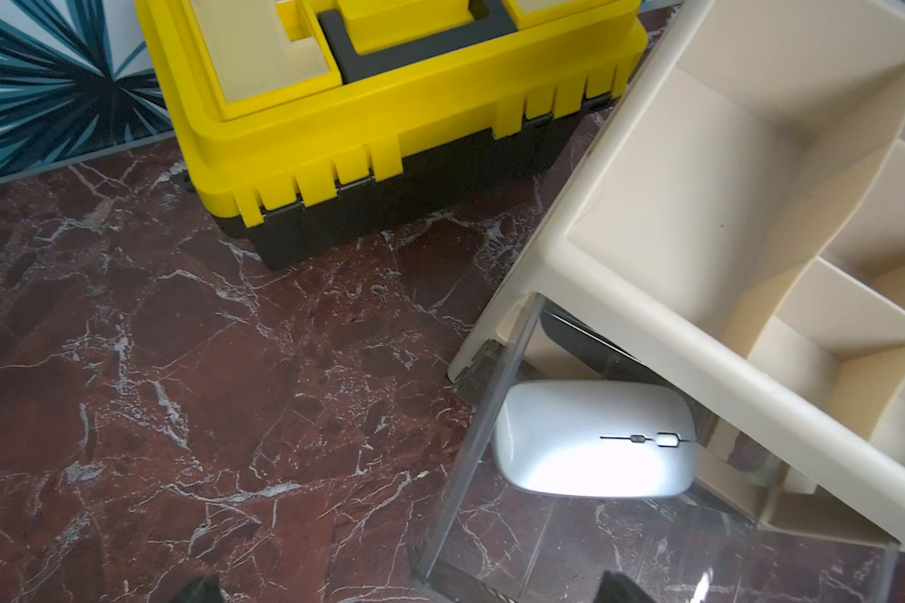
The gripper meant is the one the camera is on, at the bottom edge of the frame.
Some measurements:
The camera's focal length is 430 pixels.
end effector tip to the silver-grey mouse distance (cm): 15.1
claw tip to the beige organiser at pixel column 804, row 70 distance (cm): 29.1
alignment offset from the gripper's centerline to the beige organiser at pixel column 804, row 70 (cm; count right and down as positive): 19.6, -10.8
